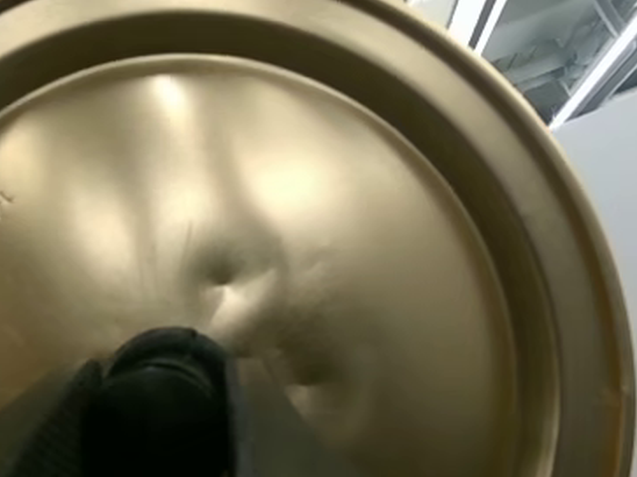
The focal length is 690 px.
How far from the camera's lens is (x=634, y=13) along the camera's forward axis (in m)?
3.744

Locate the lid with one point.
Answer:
(192, 149)

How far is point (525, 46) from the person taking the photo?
4406mm

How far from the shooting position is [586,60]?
4616mm

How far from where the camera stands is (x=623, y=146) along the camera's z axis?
0.550 metres

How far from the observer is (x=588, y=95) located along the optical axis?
14.782 feet

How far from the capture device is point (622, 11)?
398.9 cm

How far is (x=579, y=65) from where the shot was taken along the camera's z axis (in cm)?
466.3
